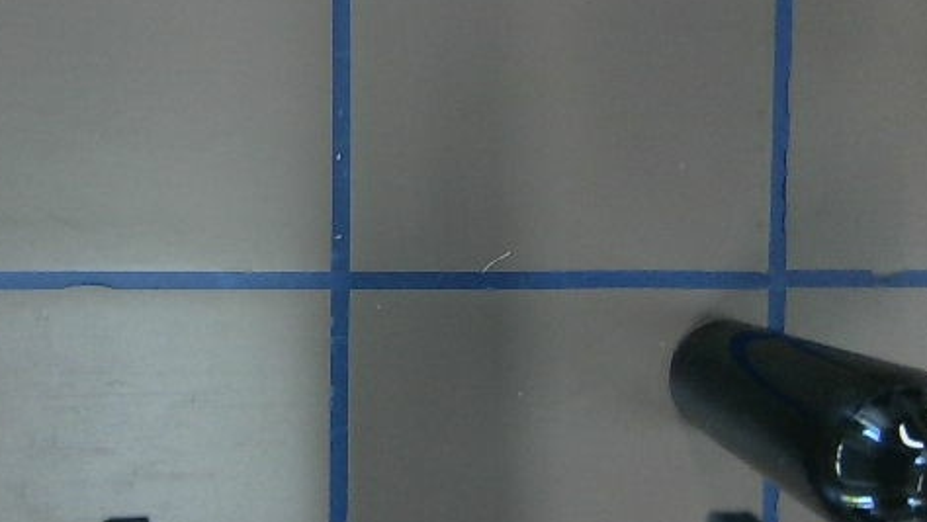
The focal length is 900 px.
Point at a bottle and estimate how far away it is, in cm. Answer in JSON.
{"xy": [865, 436], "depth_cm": 33.8}
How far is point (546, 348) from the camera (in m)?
0.495
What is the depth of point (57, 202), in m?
0.480
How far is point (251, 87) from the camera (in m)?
0.483
